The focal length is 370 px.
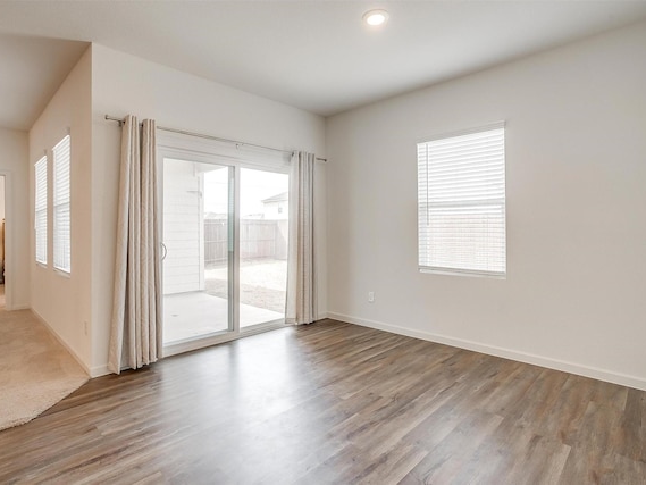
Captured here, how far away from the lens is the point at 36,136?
17.3 ft

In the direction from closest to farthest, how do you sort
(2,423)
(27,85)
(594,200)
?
1. (2,423)
2. (594,200)
3. (27,85)

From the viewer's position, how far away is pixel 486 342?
148 inches

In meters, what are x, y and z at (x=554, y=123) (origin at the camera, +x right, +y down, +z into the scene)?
(2.04, -1.05, 3.28)

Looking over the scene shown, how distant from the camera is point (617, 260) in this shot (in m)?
3.00

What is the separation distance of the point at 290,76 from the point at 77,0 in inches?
73.9

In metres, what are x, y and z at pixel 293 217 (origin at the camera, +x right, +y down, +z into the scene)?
(-0.38, -0.32, 4.73)

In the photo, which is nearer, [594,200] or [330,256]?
[594,200]

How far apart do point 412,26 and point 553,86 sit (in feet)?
4.69

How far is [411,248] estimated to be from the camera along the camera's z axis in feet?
14.1

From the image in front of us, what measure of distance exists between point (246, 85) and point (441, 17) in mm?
2153

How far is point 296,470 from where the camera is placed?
1.90m

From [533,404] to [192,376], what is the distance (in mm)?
2659

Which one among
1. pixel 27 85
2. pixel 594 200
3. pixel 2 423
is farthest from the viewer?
pixel 27 85

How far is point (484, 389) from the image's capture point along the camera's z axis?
292 centimetres

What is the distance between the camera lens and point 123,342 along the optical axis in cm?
325

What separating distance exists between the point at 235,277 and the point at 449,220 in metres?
2.46

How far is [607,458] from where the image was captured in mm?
2044

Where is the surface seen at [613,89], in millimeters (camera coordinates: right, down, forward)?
(2333, -1231, 3005)

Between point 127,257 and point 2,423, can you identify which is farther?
point 127,257

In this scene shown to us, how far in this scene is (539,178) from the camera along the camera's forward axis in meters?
3.36

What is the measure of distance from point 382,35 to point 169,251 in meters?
2.77

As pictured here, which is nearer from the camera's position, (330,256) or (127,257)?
(127,257)
